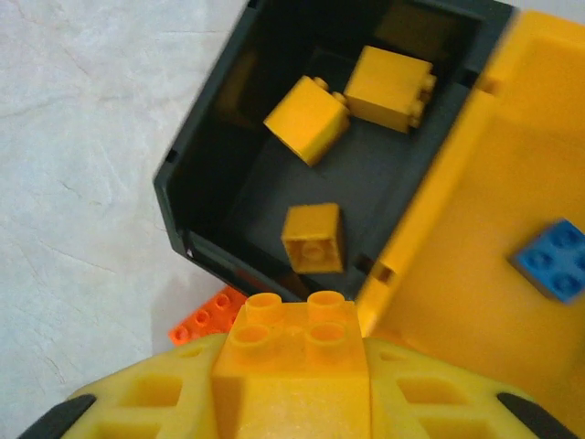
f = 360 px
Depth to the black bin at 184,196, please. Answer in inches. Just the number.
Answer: 8.0
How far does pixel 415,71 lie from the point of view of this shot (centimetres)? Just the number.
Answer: 19.8
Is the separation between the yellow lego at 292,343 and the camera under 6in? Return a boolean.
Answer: True
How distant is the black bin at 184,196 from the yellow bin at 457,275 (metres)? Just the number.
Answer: 0.165
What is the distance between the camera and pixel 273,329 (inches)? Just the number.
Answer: 3.2
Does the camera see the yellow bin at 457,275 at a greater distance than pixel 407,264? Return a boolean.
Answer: True
